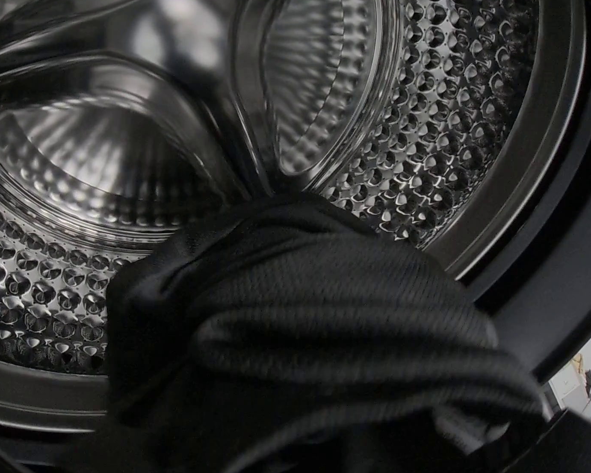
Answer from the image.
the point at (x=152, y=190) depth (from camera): 21 cm
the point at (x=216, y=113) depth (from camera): 18 cm
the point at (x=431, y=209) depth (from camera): 26 cm
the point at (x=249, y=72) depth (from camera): 17 cm
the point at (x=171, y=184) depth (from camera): 22 cm
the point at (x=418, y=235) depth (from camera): 27 cm
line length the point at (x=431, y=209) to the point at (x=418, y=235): 4 cm
